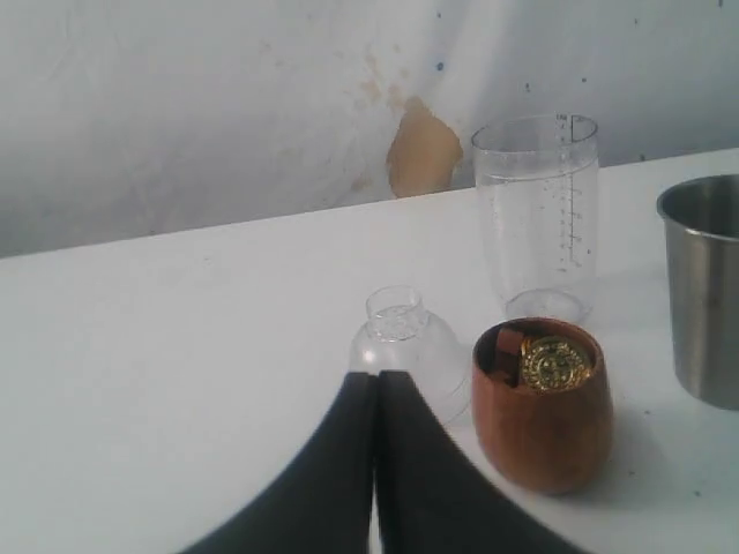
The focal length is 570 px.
Measured from the camera, the closer of pixel (559, 80) and pixel (69, 210) is pixel (559, 80).
The picture puts pixel (489, 51) at a depth of 79.4 centimetres.
Taking depth into account, pixel (666, 122) and pixel (164, 128) are 73.5 centimetres apart.
The camera depth at pixel (666, 122) is 80.9 centimetres.
The nearer to the camera, of pixel (164, 128) and pixel (485, 163), is pixel (485, 163).
The depth of pixel (198, 146) is 88.7 centimetres.
The Euclidean distance from pixel (489, 51) to pixel (69, 210) measures 70.9 centimetres.
